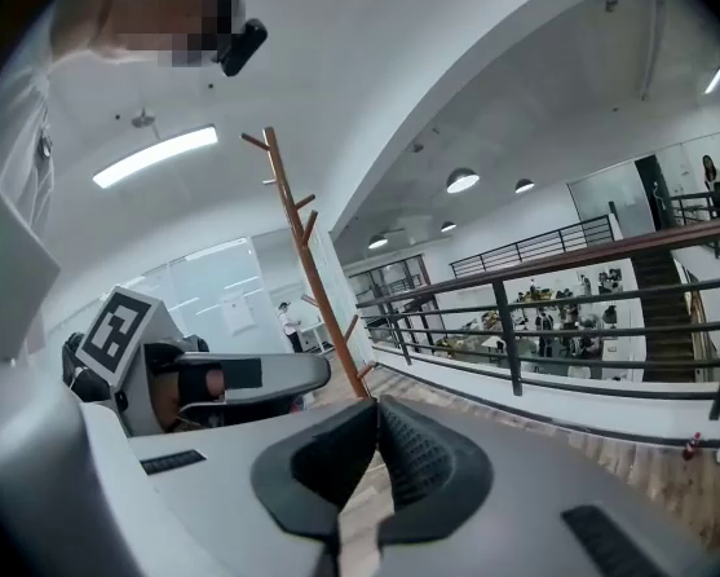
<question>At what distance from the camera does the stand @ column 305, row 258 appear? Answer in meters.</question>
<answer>0.515 meters.</answer>
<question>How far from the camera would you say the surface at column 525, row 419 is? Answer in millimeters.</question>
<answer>880 millimeters.</answer>
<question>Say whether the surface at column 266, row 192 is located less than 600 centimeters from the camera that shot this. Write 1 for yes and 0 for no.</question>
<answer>1</answer>
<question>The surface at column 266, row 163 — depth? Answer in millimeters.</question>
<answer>2347 millimeters.</answer>
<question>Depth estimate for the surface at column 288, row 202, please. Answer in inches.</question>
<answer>20.3 inches.</answer>
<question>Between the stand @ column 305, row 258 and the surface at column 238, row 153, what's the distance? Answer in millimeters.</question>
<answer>2547 millimeters.</answer>
